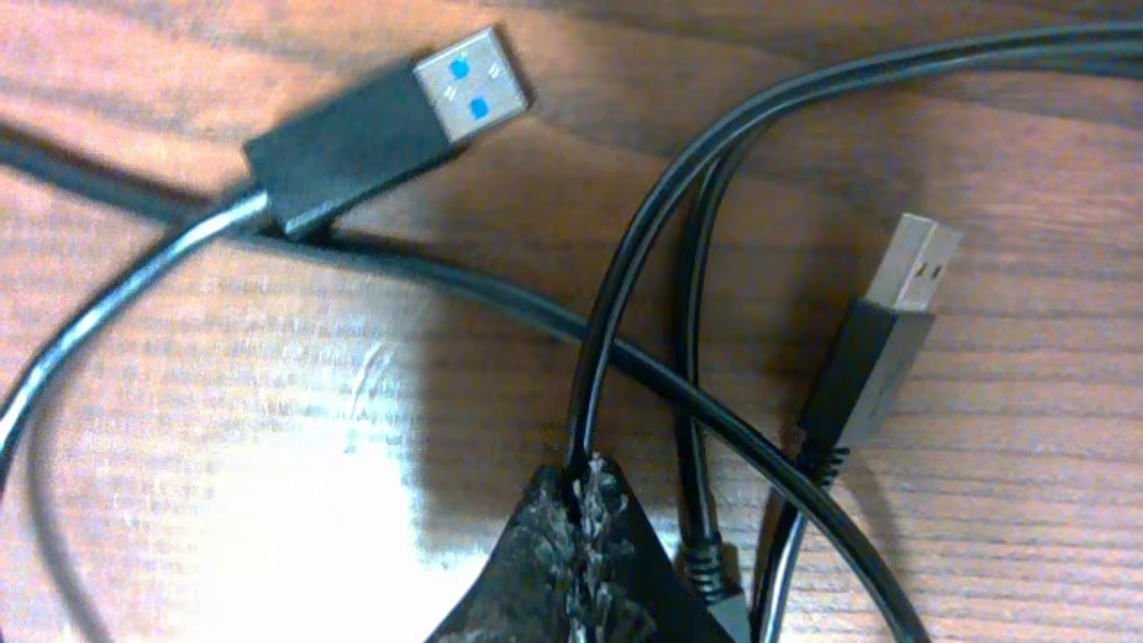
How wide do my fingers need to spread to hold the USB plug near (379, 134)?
About 0.6 in.

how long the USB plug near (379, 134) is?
About 1.6 in.

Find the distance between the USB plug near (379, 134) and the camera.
About 3.3 in.

